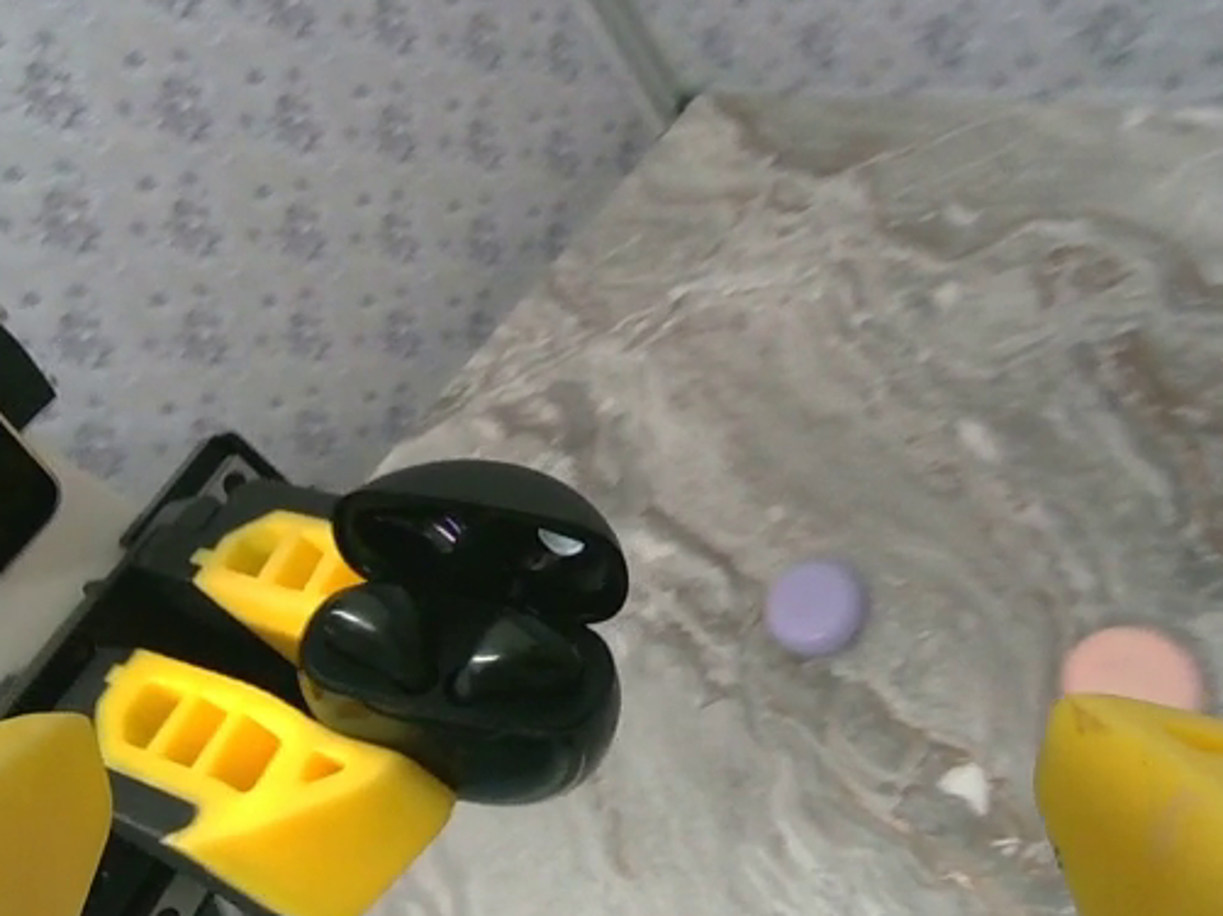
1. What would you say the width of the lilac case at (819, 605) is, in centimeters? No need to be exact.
5cm
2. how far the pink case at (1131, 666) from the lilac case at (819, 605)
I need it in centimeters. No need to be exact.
14cm
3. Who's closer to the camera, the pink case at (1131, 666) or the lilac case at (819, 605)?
the pink case
